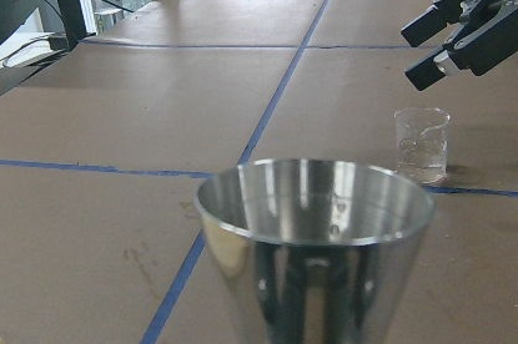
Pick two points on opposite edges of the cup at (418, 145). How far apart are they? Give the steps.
Real size ≈ 4.5 cm
Endpoints: (397, 145), (447, 145)
Size in pixels = 447 − 397 = 50 px
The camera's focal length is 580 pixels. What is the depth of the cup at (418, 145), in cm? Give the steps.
Depth = focal length × real size ÷ size in pixels = 580 × 4.5 ÷ 50 = 52.2 cm
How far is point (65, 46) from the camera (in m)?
1.29
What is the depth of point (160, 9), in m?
1.23
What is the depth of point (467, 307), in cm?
39.6
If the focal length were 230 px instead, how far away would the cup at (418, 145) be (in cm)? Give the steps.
Depth = focal length × real size ÷ size in pixels = 230 × 4.5 ÷ 50 = 20.7 cm
